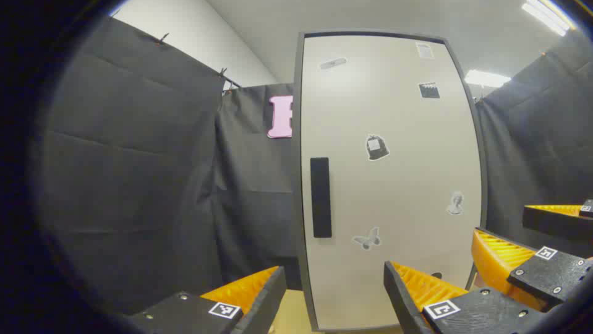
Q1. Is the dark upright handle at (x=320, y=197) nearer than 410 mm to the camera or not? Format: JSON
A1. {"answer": true}

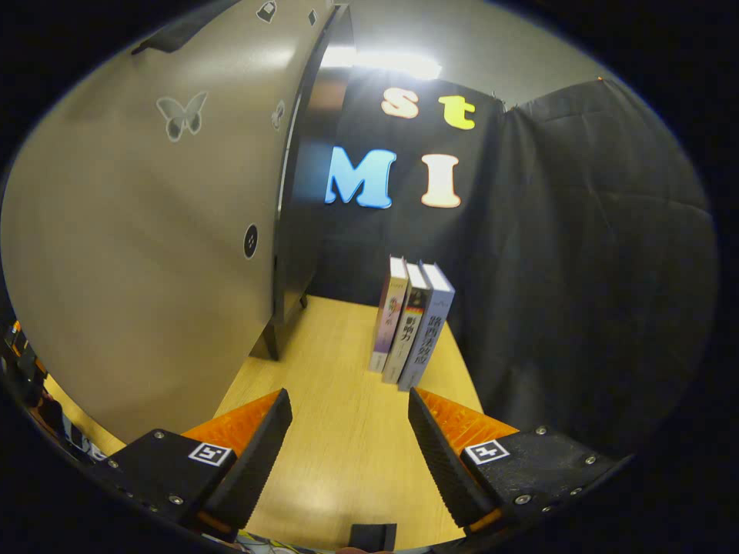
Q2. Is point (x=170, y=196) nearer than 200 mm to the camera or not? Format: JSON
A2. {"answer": true}

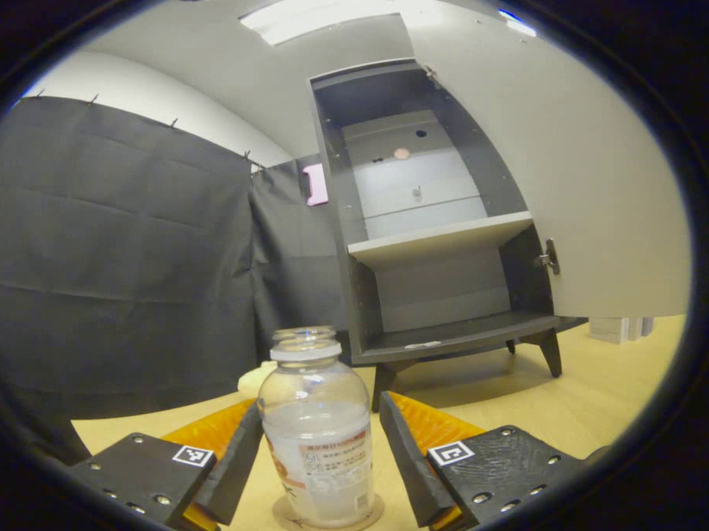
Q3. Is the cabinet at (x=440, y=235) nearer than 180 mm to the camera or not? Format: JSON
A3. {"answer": false}

